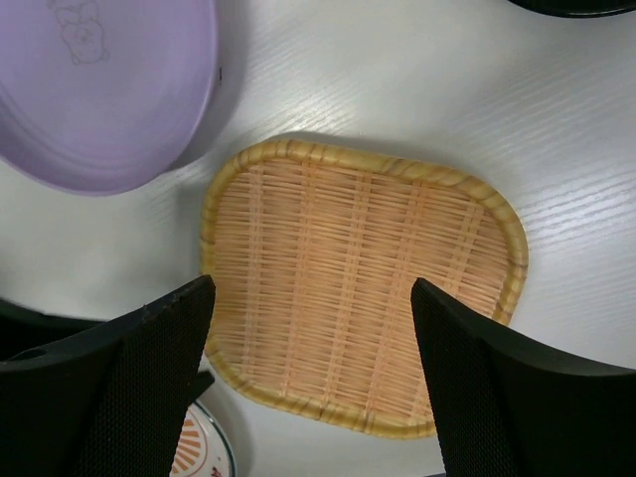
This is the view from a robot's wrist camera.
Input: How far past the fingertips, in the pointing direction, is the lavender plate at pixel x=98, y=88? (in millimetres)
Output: 151 mm or so.
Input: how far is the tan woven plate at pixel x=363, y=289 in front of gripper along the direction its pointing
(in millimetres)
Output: The tan woven plate at pixel x=363, y=289 is 58 mm ahead.
